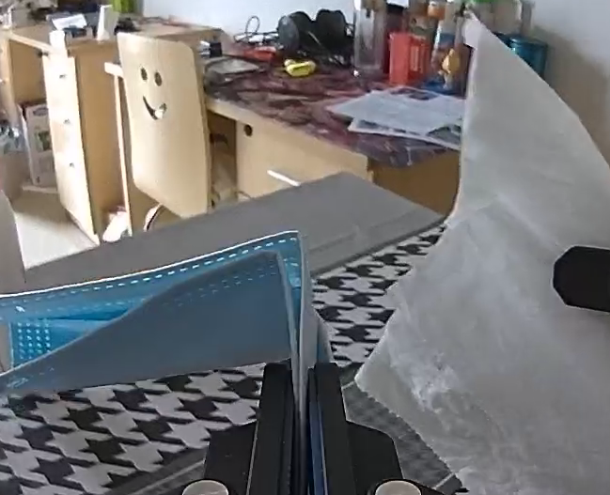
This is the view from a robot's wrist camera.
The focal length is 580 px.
Where along the depth axis is the tissue seen at [529, 330], counting from the camera, in inches?
7.2 inches
Figure out the depth difference between the blue face mask seen at [191, 320] and the closer surface at [281, 397]
I need it in inches.
1.0 inches
In this image, which is closer: the surface at [220, 269] or the surface at [87, 393]?
the surface at [220, 269]
Which one's further back, the surface at [589, 431] or the surface at [97, 356]?
the surface at [589, 431]
For my depth test, please say which of the surface at [543, 77] and the surface at [287, 400] is the farther object.
the surface at [543, 77]
How far apart, point to point, are the blue face mask seen at [191, 320] and the tissue seen at [529, 330], in inches?
4.5 inches
